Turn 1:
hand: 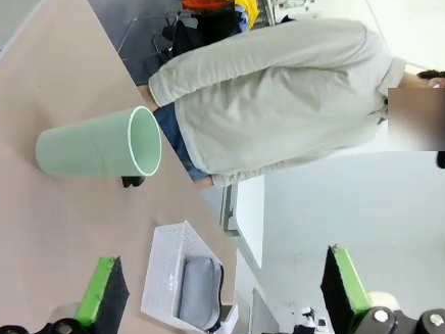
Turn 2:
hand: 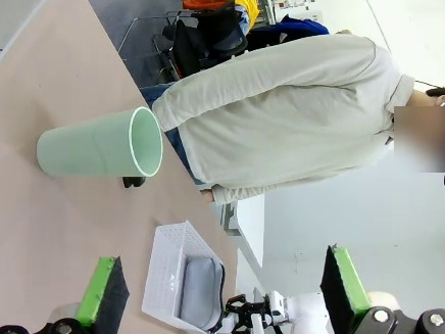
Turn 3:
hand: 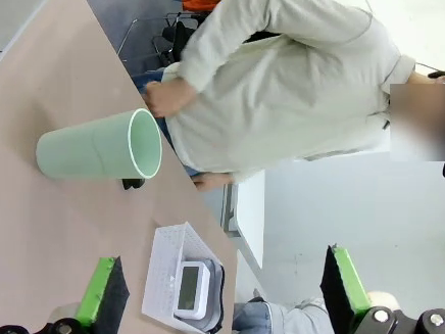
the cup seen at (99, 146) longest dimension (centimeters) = 18
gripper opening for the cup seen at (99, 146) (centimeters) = 7
